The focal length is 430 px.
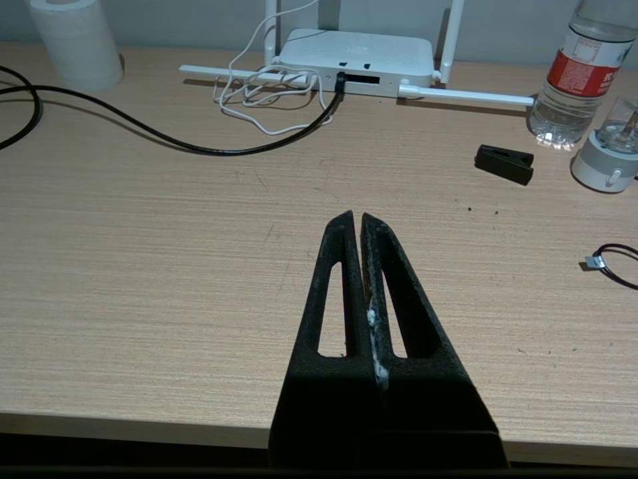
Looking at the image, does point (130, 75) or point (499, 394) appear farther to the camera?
point (130, 75)

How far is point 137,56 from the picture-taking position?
646mm

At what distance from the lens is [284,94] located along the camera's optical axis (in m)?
0.57

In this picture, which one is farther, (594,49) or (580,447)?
(594,49)

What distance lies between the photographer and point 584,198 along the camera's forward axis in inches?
17.79

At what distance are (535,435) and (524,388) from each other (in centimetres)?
3.3

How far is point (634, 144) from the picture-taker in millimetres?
425

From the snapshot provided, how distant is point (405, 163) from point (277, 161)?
0.466 feet

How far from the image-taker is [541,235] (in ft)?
1.37

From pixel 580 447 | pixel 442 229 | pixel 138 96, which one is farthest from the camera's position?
pixel 138 96

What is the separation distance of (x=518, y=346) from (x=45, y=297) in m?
0.38

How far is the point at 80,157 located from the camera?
18.65 inches

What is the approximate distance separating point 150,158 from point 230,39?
0.27m

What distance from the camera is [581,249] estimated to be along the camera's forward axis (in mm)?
405

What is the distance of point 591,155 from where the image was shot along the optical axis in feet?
1.46

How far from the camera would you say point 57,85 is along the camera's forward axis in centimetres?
57.7

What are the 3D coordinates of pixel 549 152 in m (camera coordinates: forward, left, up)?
(0.502, -0.268, 0.101)

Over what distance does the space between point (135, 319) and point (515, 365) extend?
11.43 inches

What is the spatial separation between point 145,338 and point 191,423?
0.259ft

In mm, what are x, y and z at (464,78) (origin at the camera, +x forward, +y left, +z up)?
(620, -207, 231)

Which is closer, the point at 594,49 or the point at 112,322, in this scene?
the point at 112,322

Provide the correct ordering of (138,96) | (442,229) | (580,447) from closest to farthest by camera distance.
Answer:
(580,447), (442,229), (138,96)

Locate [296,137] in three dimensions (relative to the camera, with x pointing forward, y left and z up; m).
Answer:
(0.502, 0.027, 0.118)
